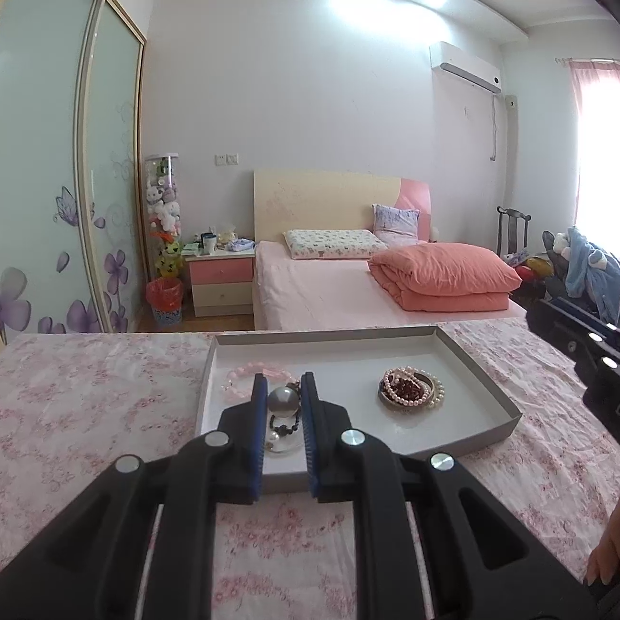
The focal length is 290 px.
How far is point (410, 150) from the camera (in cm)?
202.7
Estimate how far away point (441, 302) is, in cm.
116.0
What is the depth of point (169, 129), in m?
1.744
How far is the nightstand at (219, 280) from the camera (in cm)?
203.9
